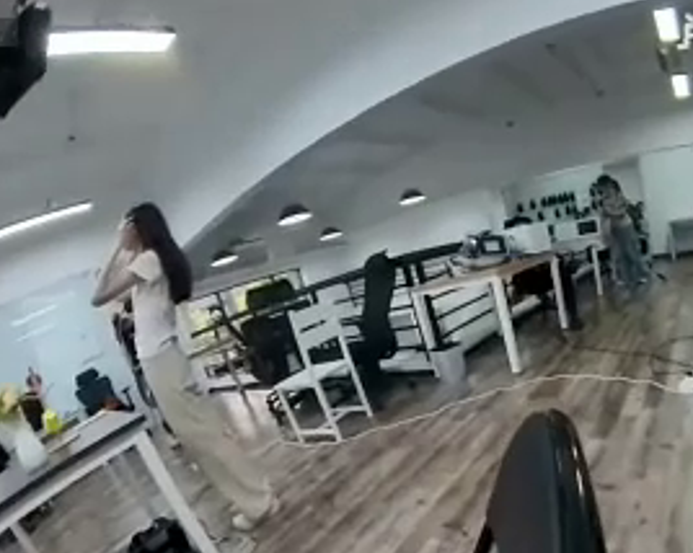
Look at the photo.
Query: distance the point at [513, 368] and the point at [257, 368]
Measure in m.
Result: 2.09 meters.
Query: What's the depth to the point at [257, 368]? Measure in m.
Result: 3.39 meters.
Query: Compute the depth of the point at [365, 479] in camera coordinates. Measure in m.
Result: 1.84 meters.
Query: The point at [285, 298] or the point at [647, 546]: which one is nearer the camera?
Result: The point at [647, 546].
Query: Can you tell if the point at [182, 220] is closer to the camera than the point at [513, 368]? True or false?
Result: False.
